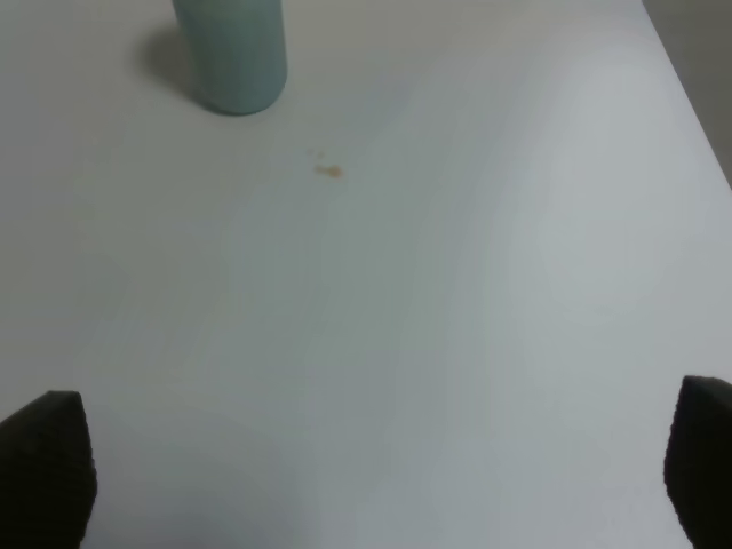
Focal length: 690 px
What's the range from the camera to the surface at (312, 467)? Answer: ~347 millimetres
Give the depth of the teal cup seen at (232, 52) relative to the camera. Answer: ~436 millimetres
Between the surface at (679, 530) and the surface at (159, 331), which is further from where the shot was taken? Answer: The surface at (159, 331)
Depth of the surface at (128, 305) from the viewer? Answer: ~397 millimetres
What's the distance from my viewpoint to the surface at (232, 378)? Answer: ~373 millimetres
